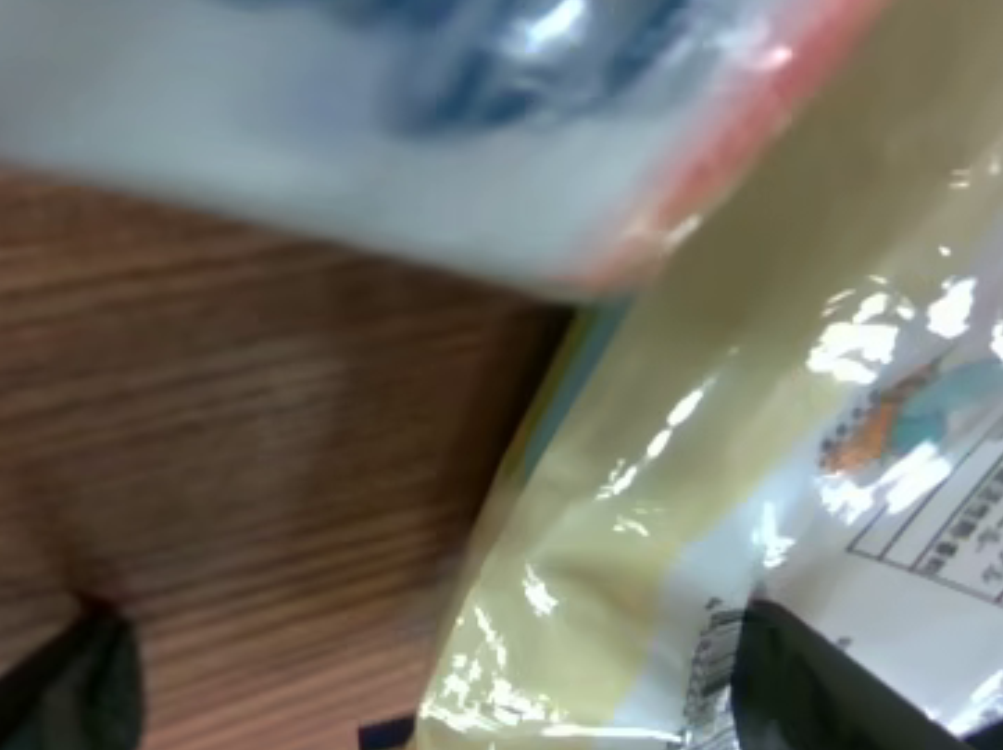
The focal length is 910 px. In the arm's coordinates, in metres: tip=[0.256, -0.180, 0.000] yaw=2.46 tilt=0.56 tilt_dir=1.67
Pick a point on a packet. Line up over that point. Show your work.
Packet: pixel (946, 395)
Spot straight below the gripper: (373, 525)
Gap right in the image ≈ 0.063 m
Gap up in the image ≈ 0.013 m
Image right, in the arm's axes = (cos(yaw), sin(yaw)) = (cos(2.46), sin(2.46)) = (-0.777, 0.630)
Image up, in the arm's axes = (-sin(yaw), cos(yaw)) = (-0.630, -0.777)
Move = gap right × image right + gap up × image up = 0.063 × (-0.777, 0.630) + 0.013 × (-0.630, -0.777) = (-0.057, 0.030) m
Goal = tip + move = (0.256, -0.180) + (-0.057, 0.030) = (0.199, -0.150) m
Length of the move = √((-0.057)² + 0.030²) = 0.064 m
Lined up before the move (within 0.02 m)? 0.064 ≥ 0.02, so no
